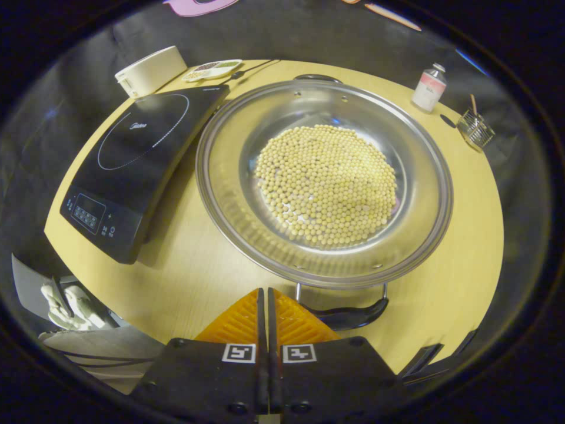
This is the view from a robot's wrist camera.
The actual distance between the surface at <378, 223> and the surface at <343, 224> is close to 4.8 cm.
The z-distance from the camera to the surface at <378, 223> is 21.2 cm.
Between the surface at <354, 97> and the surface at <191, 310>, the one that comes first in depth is the surface at <191, 310>.
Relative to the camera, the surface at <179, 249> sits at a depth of 19.8 cm.
